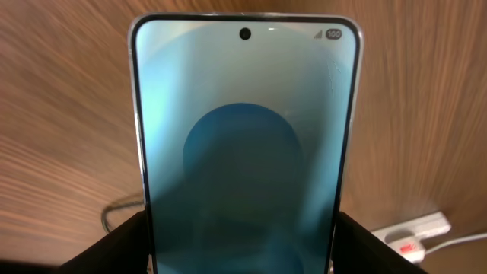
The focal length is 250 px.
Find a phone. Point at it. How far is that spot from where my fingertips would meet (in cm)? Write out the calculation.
Where the fingertips would meet: at (241, 225), depth ~ 9.5 cm
Phone: at (246, 77), depth ~ 6.8 cm
Ahead = object depth - fingertip depth = 6.8 - 9.5 = -2.7 cm
Right of the fingertips ~ 0.2 cm
Down from the fingertips ~ -5.0 cm
Straight-line distance = sqrt(ahead**2 + right**2 + down**2) = sqrt((-2.7)**2 + 0.2**2 + (-5.0)**2) = 5.7 cm
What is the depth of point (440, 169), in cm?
28.6
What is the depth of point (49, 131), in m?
0.153
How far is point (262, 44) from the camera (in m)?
0.065
